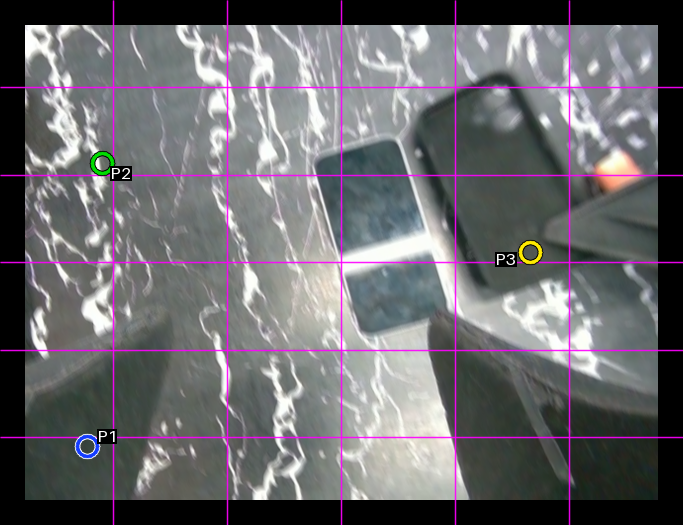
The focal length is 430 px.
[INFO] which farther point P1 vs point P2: point P2
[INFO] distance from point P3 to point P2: 35.0 cm
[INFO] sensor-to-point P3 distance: 32.7 cm
